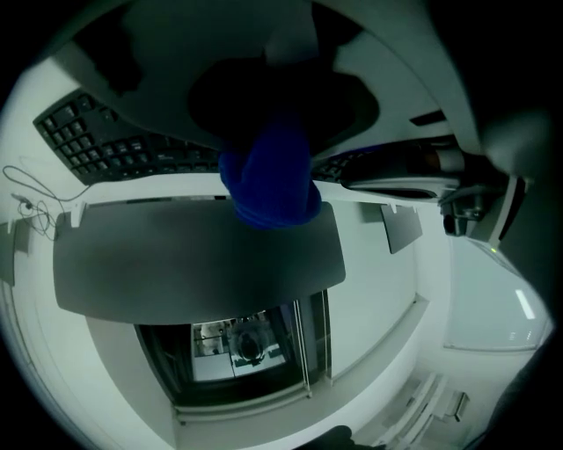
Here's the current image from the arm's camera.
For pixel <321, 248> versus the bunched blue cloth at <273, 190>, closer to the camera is the bunched blue cloth at <273, 190>.
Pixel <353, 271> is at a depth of 63 centimeters.
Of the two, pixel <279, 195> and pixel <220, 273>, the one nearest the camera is pixel <279, 195>.
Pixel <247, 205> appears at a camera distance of 8 centimeters.
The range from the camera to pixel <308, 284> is 29 centimeters.
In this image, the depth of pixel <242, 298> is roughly 23 centimeters.
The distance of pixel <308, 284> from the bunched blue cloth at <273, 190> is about 28 centimeters.
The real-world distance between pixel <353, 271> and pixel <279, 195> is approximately 73 centimeters.
